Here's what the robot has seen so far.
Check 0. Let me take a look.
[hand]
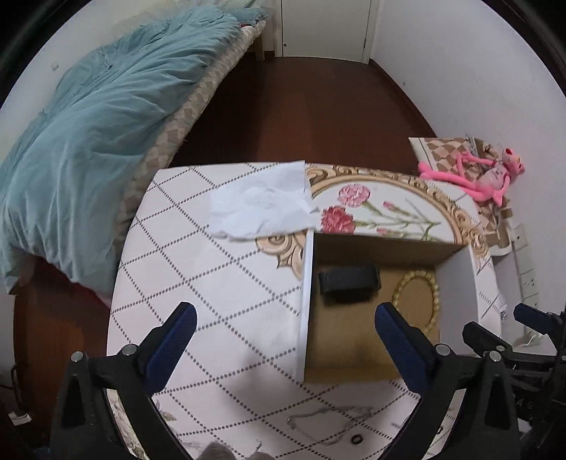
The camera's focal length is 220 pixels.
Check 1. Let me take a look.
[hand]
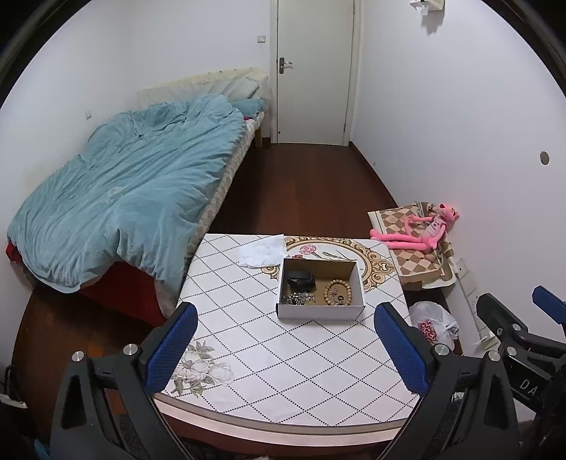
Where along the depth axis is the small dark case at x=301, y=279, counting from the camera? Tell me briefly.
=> 48.0 cm.
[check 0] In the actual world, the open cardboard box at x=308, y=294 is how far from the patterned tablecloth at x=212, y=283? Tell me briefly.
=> Just about 12.4 cm.
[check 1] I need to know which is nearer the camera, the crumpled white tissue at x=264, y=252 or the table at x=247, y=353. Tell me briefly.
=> Looks like the table.
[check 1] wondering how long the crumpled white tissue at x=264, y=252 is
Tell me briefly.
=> Maybe 13.3 cm.
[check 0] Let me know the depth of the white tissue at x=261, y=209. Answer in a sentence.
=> It's roughly 26.1 cm from the lens.
